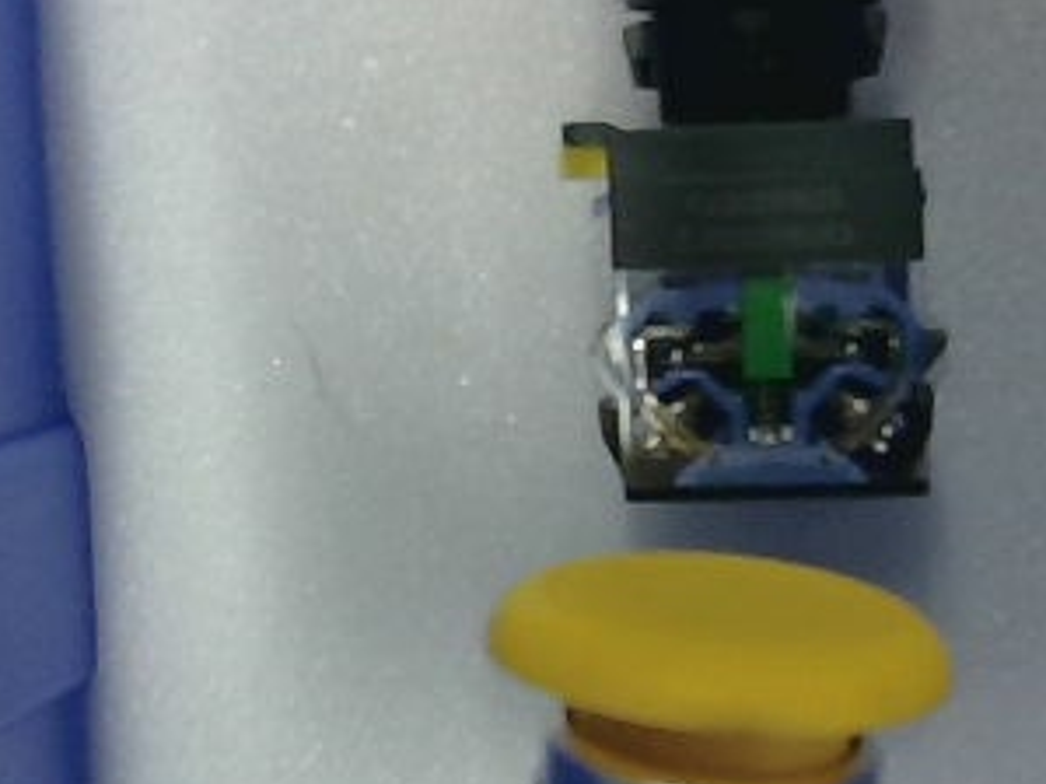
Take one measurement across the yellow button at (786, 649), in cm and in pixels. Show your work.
True span ≈ 4.2 cm
Opposite edges: (491, 626), (948, 662)
Span in pixels = √((948 − 491)² + (662 − 626)²) = 458 px
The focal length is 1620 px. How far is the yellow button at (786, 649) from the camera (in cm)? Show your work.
Depth = focal length × true span / span in pixels = 1620 × 4.2 / 458 = 14.9 cm
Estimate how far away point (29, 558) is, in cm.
19.1
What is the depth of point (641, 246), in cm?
17.0
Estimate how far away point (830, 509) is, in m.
0.20
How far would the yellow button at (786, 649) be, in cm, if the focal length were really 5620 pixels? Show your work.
Depth = focal length × true span / span in pixels = 5620 × 4.2 / 458 = 51.5 cm
